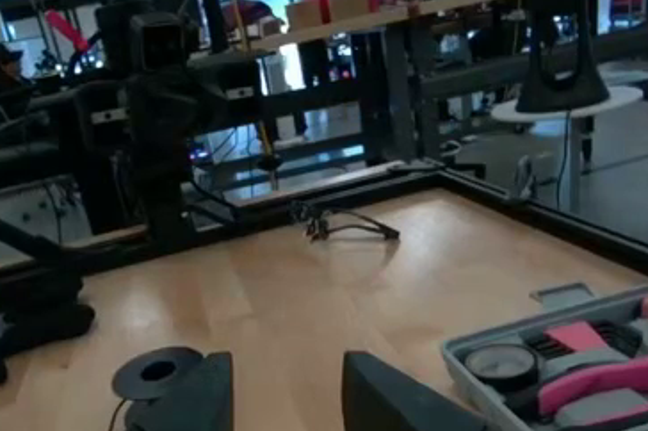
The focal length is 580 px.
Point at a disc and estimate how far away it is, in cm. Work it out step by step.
Pixel: (501, 364)
Opposite edges: (469, 368), (536, 368)
Size in the image = 536 - 469 = 67 px
Real size ≈ 3.8 cm
Depth = focal length · real size / size in the image = 580 · 3.8 / 67 = 32.9 cm
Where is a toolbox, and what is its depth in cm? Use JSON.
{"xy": [639, 383], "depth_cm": 31.7}
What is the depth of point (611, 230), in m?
0.511
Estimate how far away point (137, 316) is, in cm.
58.9
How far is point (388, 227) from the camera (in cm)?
64.1
